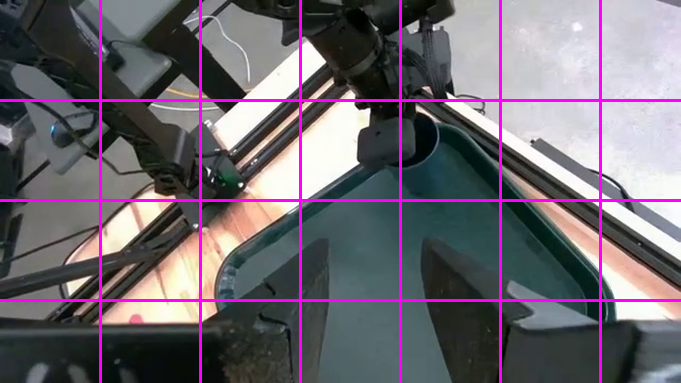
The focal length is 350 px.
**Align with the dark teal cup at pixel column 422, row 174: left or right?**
right

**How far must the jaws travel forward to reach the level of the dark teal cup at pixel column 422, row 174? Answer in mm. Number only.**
403

